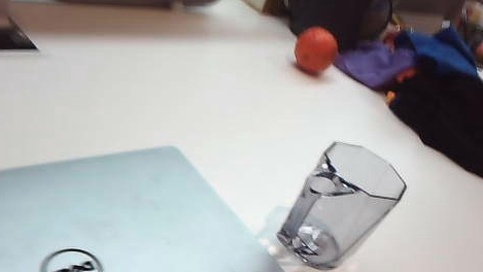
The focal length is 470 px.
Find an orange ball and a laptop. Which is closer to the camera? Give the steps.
Orange ball: at (316, 48), depth ~ 82.1 cm
Laptop: at (90, 267), depth ~ 33.4 cm
Compare the depths: 33.4 < 82.1
Closer to the camera: laptop
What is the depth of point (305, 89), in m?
0.792
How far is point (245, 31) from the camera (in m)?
0.913
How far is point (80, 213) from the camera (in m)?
0.370
